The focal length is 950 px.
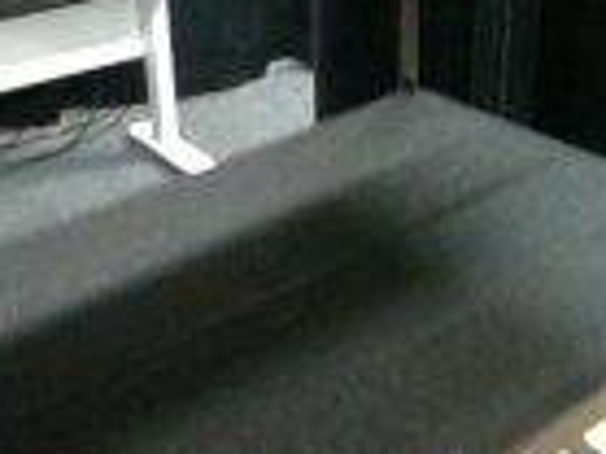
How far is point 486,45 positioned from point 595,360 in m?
1.372

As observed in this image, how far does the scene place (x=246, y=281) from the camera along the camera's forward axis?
0.312 meters

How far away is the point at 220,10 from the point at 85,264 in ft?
7.804

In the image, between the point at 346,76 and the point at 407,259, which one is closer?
the point at 407,259

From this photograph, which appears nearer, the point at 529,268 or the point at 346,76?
the point at 529,268

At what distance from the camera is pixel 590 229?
342mm

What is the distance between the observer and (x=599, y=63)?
151.0cm

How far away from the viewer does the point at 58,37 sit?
81.80 inches

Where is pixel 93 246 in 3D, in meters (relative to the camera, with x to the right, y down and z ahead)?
(-0.075, 0.007, 0.333)

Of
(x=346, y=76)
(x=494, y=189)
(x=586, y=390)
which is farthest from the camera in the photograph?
(x=346, y=76)

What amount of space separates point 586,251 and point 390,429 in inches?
4.46

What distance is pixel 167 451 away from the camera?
0.801 feet

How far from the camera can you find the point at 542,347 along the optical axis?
11.14 inches

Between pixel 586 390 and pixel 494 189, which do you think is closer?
pixel 586 390

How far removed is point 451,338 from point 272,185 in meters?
0.112

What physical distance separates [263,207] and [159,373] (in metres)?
0.100

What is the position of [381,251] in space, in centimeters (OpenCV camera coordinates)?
(2.6, 0.7, 32.9)

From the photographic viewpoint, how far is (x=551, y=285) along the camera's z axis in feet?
1.021

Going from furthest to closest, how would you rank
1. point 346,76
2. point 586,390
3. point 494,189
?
1. point 346,76
2. point 494,189
3. point 586,390

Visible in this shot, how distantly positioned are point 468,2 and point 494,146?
122.4 centimetres

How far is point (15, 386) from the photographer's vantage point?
0.877ft

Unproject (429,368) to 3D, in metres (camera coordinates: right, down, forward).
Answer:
(0.035, 0.039, 0.275)

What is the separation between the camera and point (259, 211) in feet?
1.158
